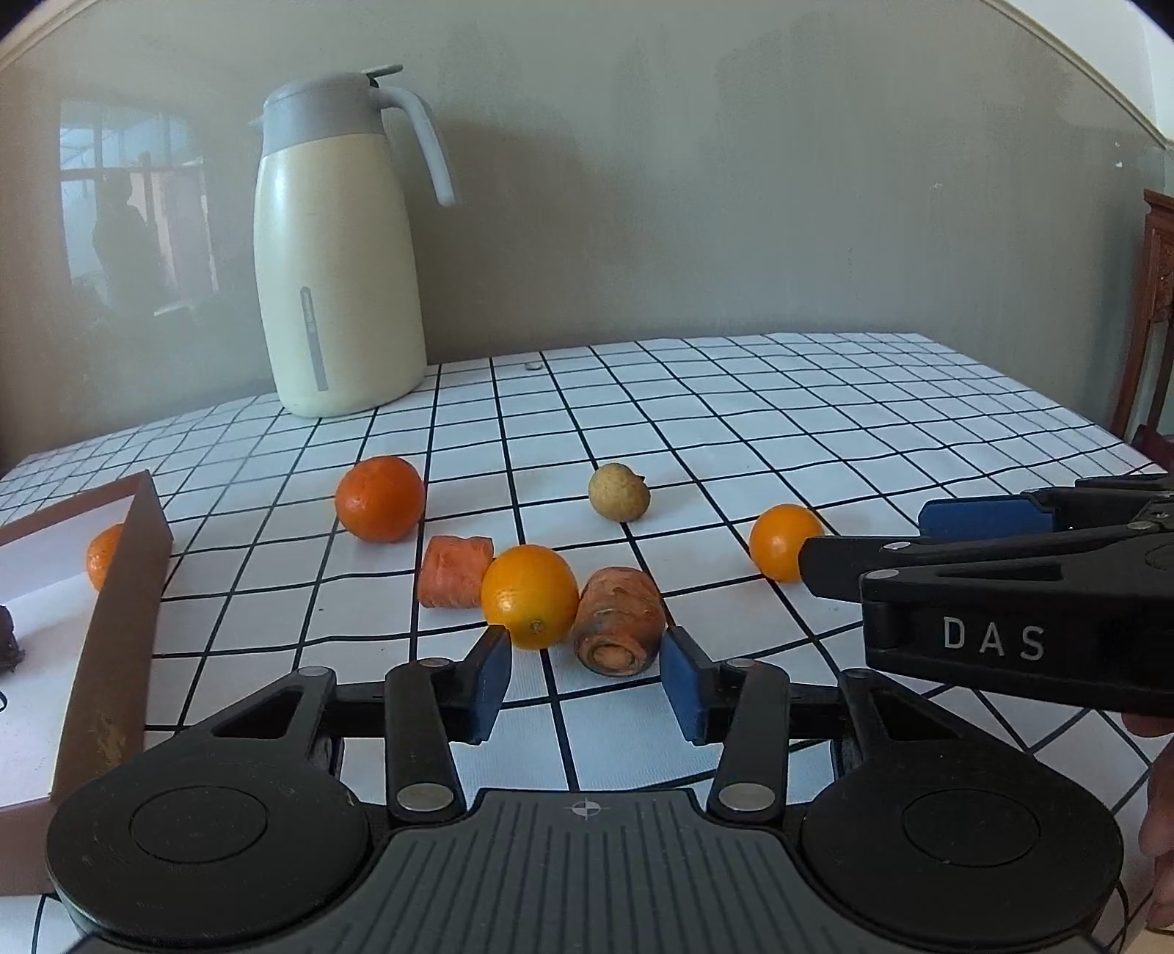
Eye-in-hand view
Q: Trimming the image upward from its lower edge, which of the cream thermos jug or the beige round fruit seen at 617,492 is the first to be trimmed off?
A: The beige round fruit
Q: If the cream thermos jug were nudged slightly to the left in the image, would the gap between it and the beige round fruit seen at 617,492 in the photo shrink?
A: No
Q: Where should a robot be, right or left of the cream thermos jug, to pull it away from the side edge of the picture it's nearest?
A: Right
